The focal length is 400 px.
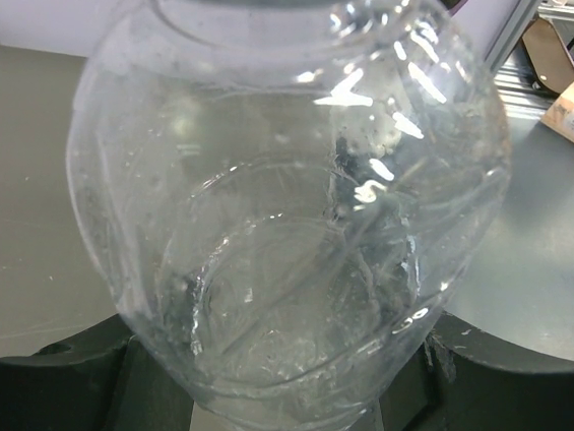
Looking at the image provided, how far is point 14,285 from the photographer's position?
51.5 cm

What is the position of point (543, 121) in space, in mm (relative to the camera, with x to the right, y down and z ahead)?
(522, -192, 810)

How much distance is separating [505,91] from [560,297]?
482mm

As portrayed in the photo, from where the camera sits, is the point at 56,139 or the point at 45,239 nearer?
the point at 45,239

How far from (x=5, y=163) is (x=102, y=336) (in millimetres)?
692

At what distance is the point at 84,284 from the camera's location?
0.527 meters

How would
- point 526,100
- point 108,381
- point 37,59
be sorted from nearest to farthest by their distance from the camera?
point 108,381 < point 37,59 < point 526,100

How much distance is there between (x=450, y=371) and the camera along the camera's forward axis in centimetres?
7.5

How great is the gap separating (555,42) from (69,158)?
1115 mm

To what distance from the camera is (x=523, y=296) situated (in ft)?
1.929

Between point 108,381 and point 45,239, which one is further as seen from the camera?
point 45,239

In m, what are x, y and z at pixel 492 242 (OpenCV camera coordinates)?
(0.331, 0.043, 0.638)

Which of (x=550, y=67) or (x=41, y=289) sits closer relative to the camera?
(x=41, y=289)

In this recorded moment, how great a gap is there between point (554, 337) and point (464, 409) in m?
0.611

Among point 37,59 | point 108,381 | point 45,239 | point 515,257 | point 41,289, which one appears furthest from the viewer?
point 37,59

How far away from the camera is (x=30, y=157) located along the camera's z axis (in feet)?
2.097

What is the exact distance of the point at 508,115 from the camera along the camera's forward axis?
83.0 centimetres

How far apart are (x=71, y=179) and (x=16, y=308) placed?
20.5 centimetres

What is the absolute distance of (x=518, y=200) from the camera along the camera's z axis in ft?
2.283

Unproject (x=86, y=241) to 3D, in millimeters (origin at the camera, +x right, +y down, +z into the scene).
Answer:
(-281, 36, 552)

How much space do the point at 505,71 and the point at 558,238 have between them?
449 mm

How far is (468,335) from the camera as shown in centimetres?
8.4

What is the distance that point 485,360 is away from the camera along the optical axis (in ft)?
0.220
